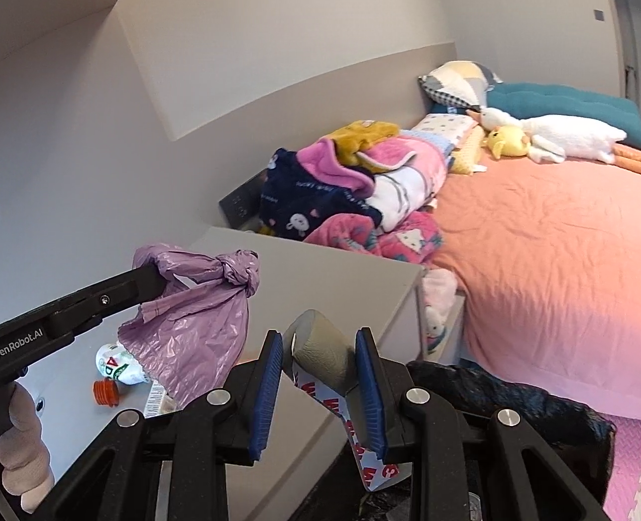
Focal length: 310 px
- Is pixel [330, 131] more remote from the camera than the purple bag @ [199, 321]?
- yes
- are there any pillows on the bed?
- yes, there are pillows at the head of the bed.
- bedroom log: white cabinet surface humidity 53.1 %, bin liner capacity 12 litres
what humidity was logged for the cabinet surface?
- 53.1 %
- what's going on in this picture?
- black gripper jaws are holding a small item with a red and white patterned strip near a black-lined bin, with a white cabinet, a pile of clothes and a bed behind.
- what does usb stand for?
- universal serial bus
